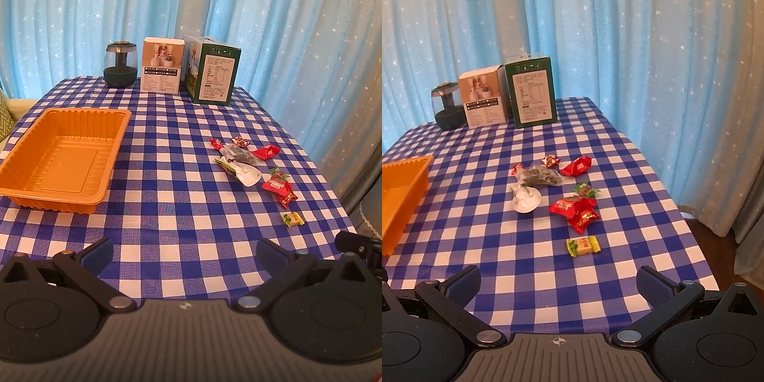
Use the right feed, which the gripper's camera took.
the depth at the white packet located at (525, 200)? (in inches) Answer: 15.5 in
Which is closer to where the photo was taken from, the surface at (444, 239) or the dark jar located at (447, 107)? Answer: The surface at (444, 239)
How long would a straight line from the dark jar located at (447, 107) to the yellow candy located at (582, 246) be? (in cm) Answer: 73.2 cm
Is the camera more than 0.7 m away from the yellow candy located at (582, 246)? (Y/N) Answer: N
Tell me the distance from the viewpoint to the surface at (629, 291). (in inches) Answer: 11.2 in
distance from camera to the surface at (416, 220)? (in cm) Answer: 40.9 cm
